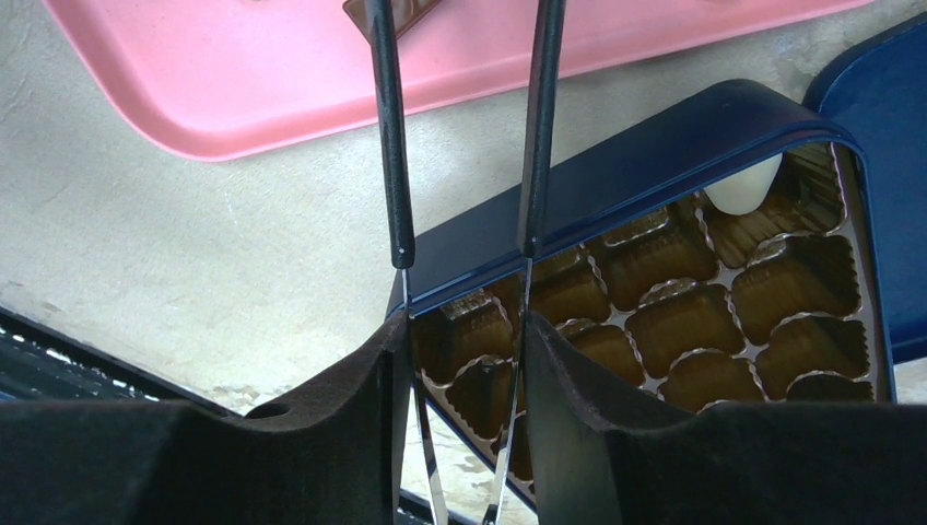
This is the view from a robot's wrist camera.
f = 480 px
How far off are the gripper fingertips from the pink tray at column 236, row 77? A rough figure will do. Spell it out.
one hundred thirty-six millimetres
